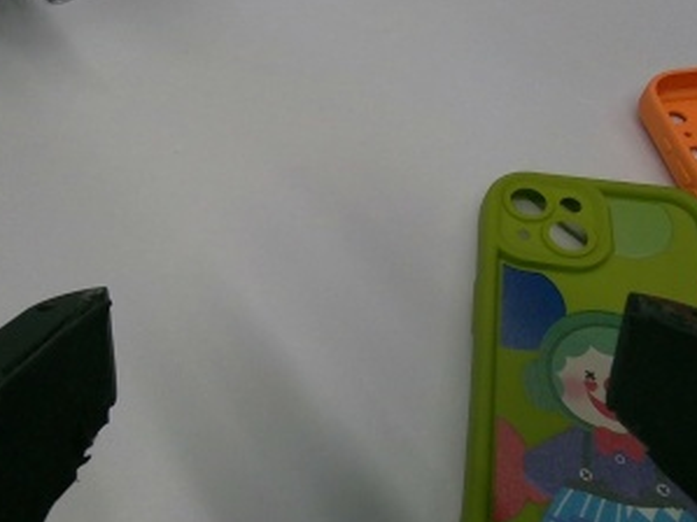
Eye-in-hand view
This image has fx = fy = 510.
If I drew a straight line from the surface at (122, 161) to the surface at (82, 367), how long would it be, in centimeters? 16.7 centimetres
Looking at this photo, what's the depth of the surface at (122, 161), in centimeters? 21.6 centimetres
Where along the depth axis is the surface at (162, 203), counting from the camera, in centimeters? 20.2 centimetres
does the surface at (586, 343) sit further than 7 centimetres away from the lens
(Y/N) Y
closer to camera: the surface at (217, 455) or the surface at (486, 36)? the surface at (217, 455)
